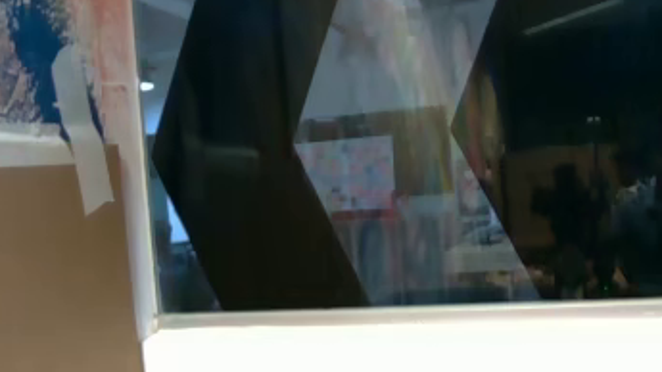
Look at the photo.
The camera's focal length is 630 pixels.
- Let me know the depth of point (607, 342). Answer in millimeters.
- I'd estimate 633 millimeters.
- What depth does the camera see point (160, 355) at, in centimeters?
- That's 82.4 centimeters.
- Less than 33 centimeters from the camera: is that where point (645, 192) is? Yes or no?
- No
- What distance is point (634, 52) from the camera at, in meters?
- Its depth is about 0.651 meters.
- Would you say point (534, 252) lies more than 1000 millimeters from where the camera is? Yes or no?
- No
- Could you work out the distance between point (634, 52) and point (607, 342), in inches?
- That's roughly 12.6 inches.
